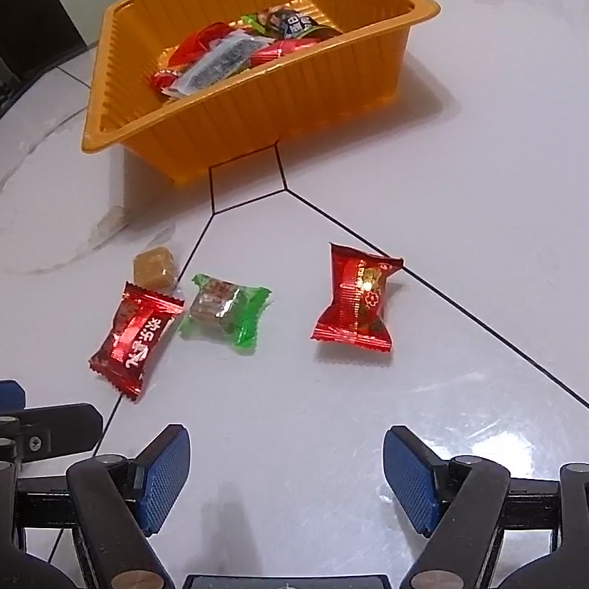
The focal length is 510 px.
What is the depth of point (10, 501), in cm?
7.3
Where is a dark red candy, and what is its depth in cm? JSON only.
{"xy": [136, 335], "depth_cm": 24.2}
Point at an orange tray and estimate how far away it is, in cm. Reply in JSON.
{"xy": [343, 72], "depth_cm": 27.2}
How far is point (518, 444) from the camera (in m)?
0.18
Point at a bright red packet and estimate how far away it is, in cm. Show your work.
Position in the image: (357, 296)
Opposite edges: (351, 345), (370, 253)
Span in the image = √((370 - 351)² + (345 - 253)²) = 94 px
Physical span ≈ 4.1 cm
Distance = focal length × physical span / span in the image = 510 × 4.1 / 94 = 22.2 cm
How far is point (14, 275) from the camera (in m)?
0.33
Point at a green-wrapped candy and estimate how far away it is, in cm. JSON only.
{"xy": [226, 307], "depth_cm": 23.4}
